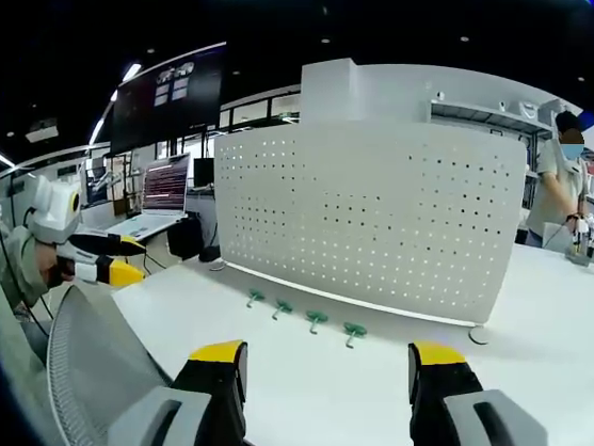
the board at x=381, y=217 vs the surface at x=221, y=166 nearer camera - the board at x=381, y=217
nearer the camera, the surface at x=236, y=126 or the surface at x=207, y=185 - the surface at x=207, y=185
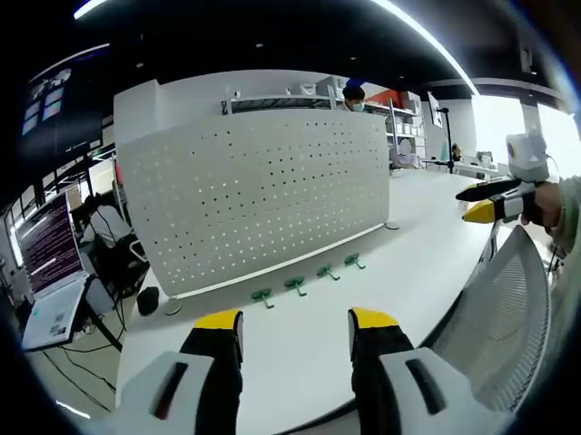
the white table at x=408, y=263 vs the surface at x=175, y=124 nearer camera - the white table at x=408, y=263
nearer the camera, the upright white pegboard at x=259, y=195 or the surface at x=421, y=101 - the upright white pegboard at x=259, y=195
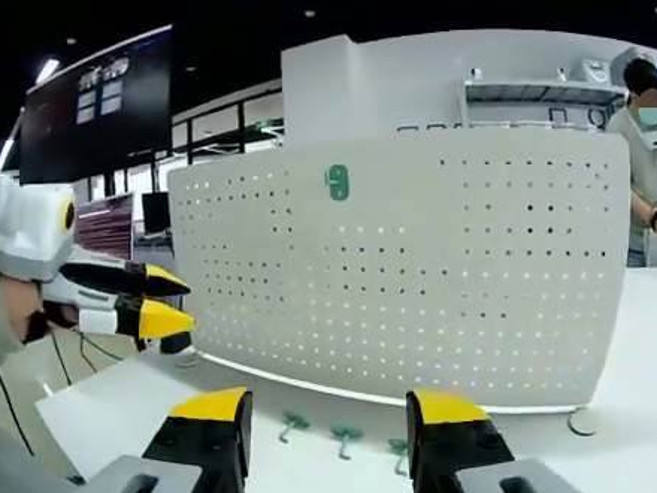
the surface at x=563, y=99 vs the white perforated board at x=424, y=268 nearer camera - the white perforated board at x=424, y=268
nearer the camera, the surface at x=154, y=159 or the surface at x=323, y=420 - the surface at x=323, y=420
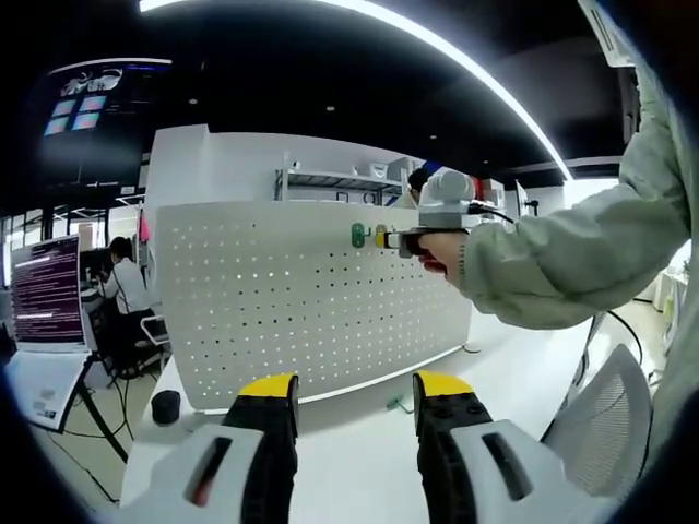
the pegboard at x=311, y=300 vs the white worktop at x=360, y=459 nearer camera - the white worktop
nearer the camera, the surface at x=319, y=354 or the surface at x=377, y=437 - the surface at x=377, y=437
